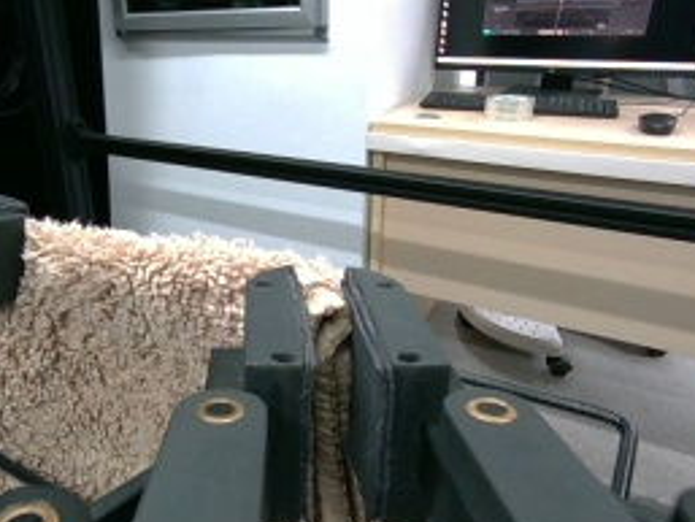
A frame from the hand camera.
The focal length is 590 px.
> Tell me how far it is between the point at x=93, y=306 and the wooden desk @ x=609, y=263. Tell me briefly.
Best guess: 130.3 cm.
> Between the towel @ x=112, y=347 and the wooden desk @ x=609, y=263, which is at greater depth? Answer in a sentence.
I think the wooden desk.
> Which of the point at x=158, y=390 or the point at x=260, y=306 is the shorter distance from the camera? Answer in a sentence.
The closer one is the point at x=260, y=306.
> Does the point at x=93, y=306 appear closer to the camera than the point at x=177, y=488 in this picture? True or false?
False.
> Please tell me the depth of the point at x=147, y=342 as seen from the camera. Tell me briefly.
Depth: 13.1 cm.
> Please report the distance between the lens and the point at x=534, y=285. Answer in a sentence.
That's 137.8 cm.
> what's the real distance the point at x=260, y=306 to the towel @ x=112, y=347
Tell me briefly.
Close to 6.8 cm.
